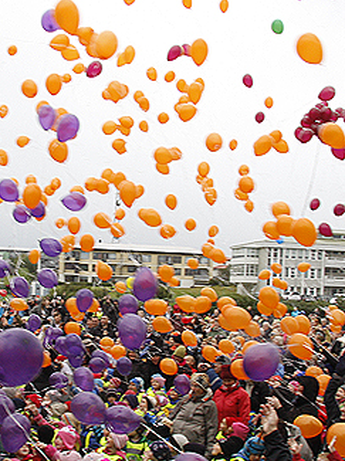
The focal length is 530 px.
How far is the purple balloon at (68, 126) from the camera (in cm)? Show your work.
Opposite edges: (67, 113), (67, 141)
Real size ≈ 29.8 cm
Size in pixels = 141 − 113 = 28 px
Depth = focal length × real size ÷ size in pixels = 530 × 29.8 ÷ 28 = 564.1 cm
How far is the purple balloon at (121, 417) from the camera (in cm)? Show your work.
Opposite edges: (104, 419), (142, 419)
Real size ≈ 28.6 cm
Size in pixels = 142 − 104 = 38 px
Depth = focal length × real size ÷ size in pixels = 530 × 28.6 ÷ 38 = 398.9 cm
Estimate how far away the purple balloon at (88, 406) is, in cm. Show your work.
Opposite edges: (70, 409), (106, 409)
Real size ≈ 28.3 cm
Size in pixels = 106 − 70 = 36 px
Depth = focal length × real size ÷ size in pixels = 530 × 28.3 ÷ 36 = 416.6 cm
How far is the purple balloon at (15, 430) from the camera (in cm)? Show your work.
Opposite edges: (15, 412), (15, 452)
Real size ≈ 28.1 cm
Size in pixels = 452 − 412 = 40 px
Depth = focal length × real size ÷ size in pixels = 530 × 28.1 ÷ 40 = 372.3 cm
